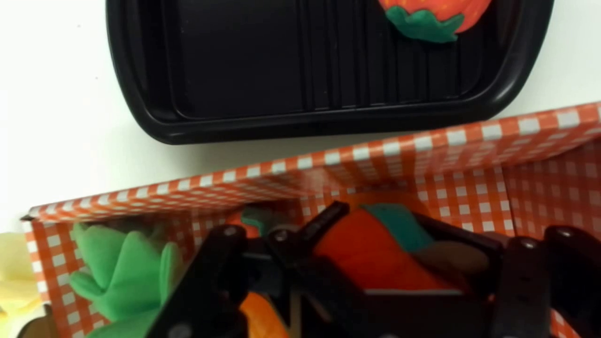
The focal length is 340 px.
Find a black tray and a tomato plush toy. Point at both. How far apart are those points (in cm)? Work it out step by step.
Black tray: pixel (241, 69), depth: about 23.3 cm
Tomato plush toy: pixel (428, 20), depth: about 16.7 cm
Offset in the image plane: about 10.3 cm
Depth offset = 23.3 - 16.7 = 6.6 cm
Distance = sqrt(offset in the image plane^2 + depth offset^2) = sqrt(10.3^2 + 6.6^2) = 12.2 cm
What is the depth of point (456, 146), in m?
0.12
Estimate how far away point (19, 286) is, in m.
0.25
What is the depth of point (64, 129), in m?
0.28
